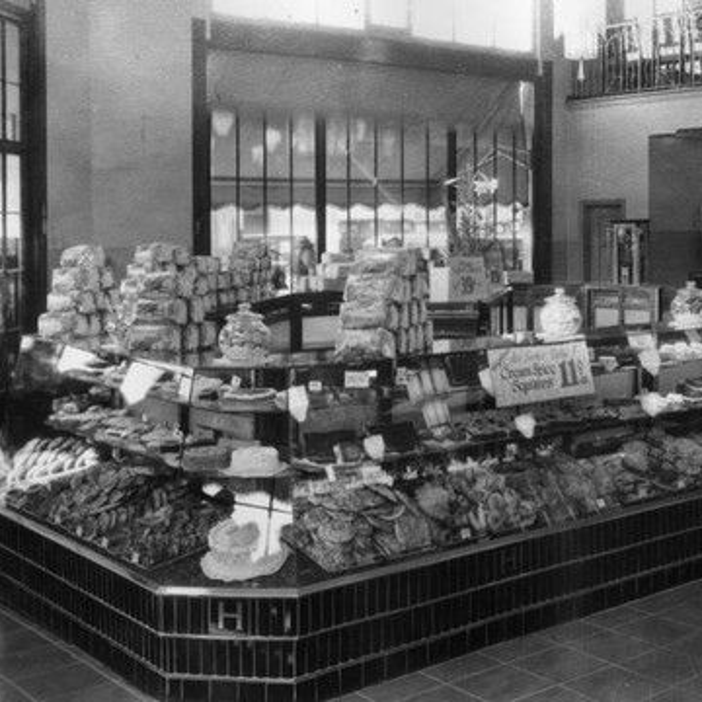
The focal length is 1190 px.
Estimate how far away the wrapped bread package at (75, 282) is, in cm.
818.8
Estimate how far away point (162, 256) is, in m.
7.531
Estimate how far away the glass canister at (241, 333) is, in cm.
618.4
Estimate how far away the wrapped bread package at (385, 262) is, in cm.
662.1
